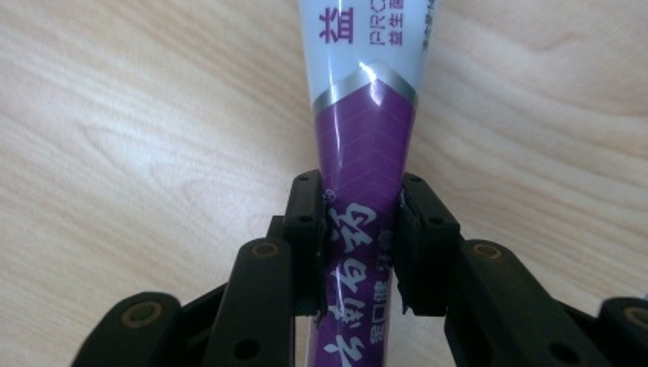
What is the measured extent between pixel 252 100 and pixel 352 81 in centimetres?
6.5

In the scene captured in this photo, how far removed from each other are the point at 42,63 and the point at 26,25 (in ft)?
0.047

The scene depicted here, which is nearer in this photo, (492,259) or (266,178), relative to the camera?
(492,259)

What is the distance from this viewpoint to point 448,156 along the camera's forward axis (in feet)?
0.448

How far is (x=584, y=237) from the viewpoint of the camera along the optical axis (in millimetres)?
144

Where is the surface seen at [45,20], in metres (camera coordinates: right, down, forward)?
(-0.107, -0.062, 0.127)

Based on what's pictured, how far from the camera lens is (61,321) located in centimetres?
14.9

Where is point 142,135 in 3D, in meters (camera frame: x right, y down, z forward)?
(-0.074, -0.019, 0.135)

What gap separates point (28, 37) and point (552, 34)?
204mm

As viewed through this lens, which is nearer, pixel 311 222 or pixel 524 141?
pixel 311 222

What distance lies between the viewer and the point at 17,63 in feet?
0.425

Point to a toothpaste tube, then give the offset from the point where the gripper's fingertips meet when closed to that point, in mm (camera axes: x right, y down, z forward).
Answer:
(366, 130), offset (2, -19, -32)

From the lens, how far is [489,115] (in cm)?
13.4

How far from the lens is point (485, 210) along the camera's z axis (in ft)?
0.462

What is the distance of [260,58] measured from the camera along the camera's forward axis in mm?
130

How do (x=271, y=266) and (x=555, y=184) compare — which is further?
(x=555, y=184)

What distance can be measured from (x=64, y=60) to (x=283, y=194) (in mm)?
101

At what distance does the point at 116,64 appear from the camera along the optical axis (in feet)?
0.426
